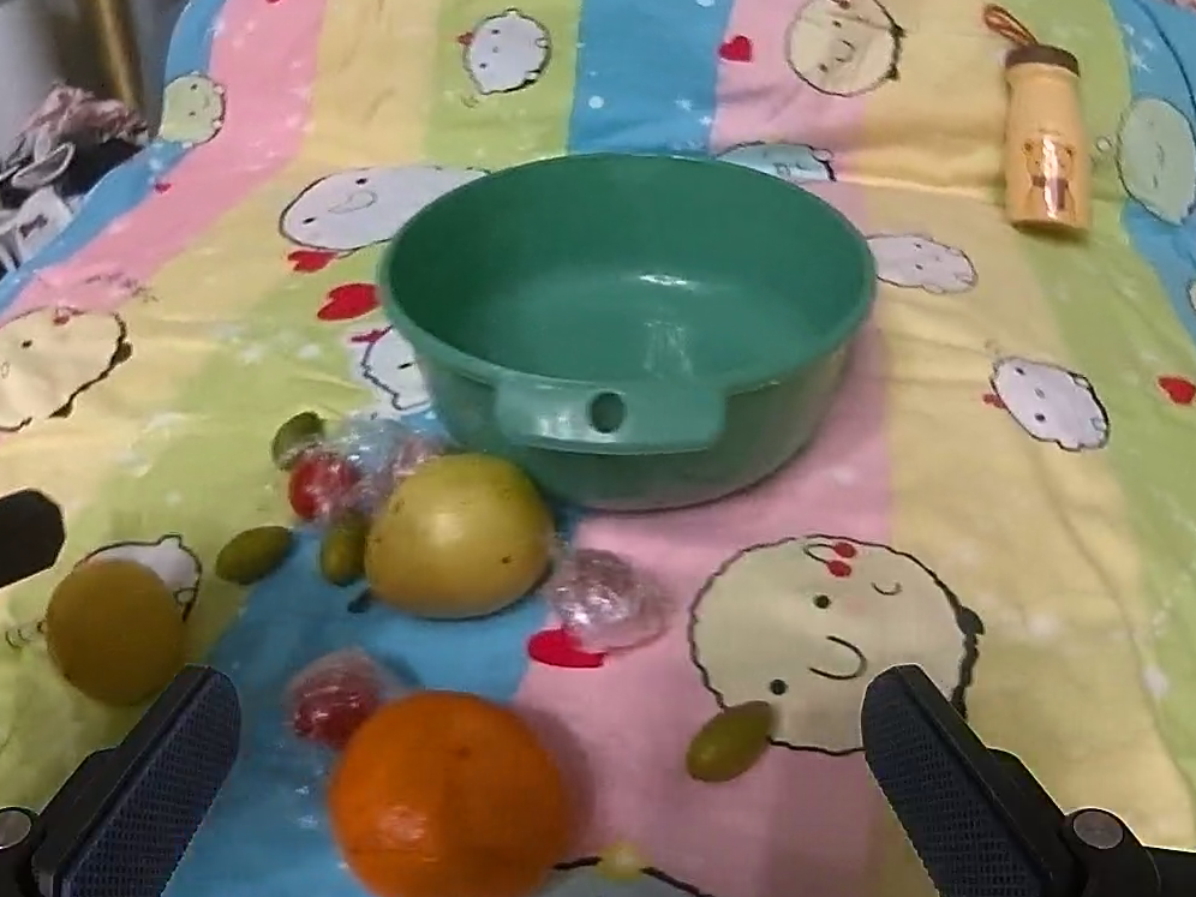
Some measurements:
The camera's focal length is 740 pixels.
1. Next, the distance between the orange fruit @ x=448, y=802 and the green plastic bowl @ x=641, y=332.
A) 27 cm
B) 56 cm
A)
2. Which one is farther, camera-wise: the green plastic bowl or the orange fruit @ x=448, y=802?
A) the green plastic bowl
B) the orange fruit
A)
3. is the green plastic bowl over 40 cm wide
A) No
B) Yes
A)
